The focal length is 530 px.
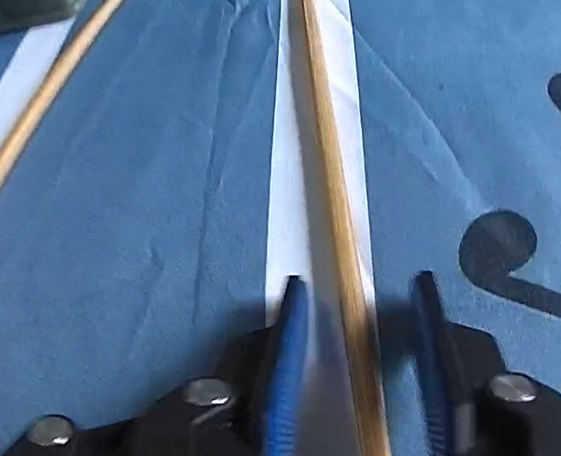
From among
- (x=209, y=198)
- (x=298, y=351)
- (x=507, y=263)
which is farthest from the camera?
(x=209, y=198)

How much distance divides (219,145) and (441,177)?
0.071m

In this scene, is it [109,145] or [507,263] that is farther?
[109,145]

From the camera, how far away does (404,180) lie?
0.149m

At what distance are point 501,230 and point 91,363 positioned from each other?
0.118 meters

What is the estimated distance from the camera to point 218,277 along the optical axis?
14.4cm

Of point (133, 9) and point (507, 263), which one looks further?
point (133, 9)

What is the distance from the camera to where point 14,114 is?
0.198 m

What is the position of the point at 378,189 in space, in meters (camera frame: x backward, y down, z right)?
(-0.150, -0.011, 0.028)

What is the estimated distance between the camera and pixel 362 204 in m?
0.148

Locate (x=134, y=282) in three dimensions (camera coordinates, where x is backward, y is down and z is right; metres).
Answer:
(-0.147, 0.016, -0.042)

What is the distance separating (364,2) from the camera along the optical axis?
0.197m

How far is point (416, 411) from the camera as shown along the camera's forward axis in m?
0.116

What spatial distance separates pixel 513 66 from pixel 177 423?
6.26 inches

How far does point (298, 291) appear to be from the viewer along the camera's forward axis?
125 mm

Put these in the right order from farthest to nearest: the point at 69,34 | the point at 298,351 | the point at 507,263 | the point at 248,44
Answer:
the point at 69,34, the point at 248,44, the point at 507,263, the point at 298,351

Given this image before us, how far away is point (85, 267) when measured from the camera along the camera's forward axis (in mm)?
153

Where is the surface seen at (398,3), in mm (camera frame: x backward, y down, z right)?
(-194, -89, 46)

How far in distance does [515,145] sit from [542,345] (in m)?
0.064

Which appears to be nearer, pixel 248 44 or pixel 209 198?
pixel 209 198

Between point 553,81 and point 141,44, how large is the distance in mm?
162

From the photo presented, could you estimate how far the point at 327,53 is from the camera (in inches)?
7.25

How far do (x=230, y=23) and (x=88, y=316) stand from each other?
0.127 metres
